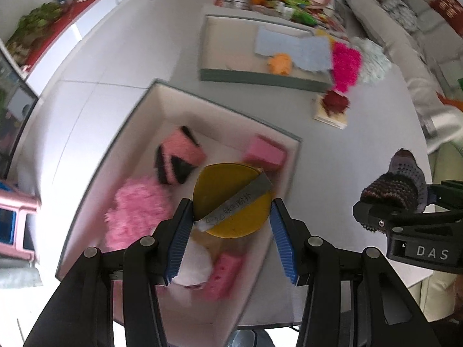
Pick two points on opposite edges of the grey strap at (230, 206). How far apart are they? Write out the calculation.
True span ~ 4.8 cm
Edge pixels: (199, 230), (268, 179)
Span in pixels = sqrt((268 - 199)**2 + (230 - 179)**2) = 86 px
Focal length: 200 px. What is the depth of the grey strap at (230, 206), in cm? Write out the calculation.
Distance = focal length * true span / span in pixels = 200 * 4.8 / 86 = 11.2 cm
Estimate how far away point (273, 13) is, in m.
0.720
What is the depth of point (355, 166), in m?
0.343
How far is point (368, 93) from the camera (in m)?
0.444
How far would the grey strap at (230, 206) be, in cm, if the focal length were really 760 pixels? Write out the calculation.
Distance = focal length * true span / span in pixels = 760 * 4.8 / 86 = 42.4 cm
